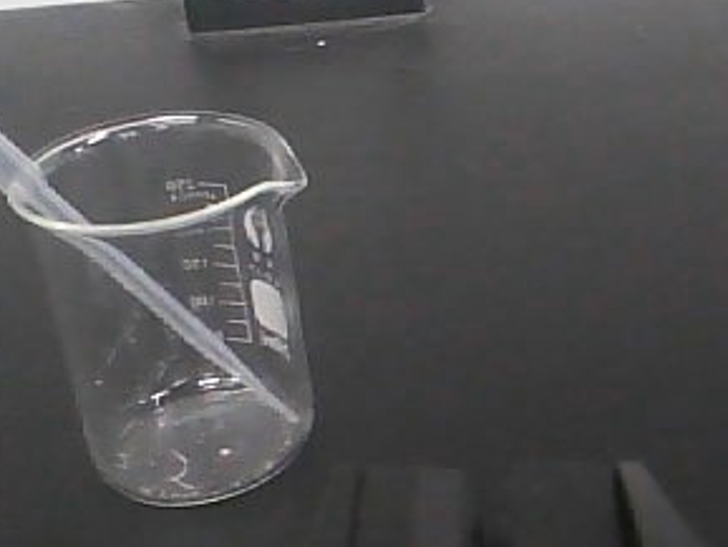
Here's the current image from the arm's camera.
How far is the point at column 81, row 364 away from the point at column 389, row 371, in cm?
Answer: 11.7 centimeters
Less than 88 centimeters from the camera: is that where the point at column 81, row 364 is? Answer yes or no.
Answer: Yes
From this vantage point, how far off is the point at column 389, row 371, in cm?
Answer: 43.9 centimeters
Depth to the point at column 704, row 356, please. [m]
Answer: 0.426 meters
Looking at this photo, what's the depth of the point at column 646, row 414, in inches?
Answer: 15.8 inches
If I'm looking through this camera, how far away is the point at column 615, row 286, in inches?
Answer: 18.6 inches
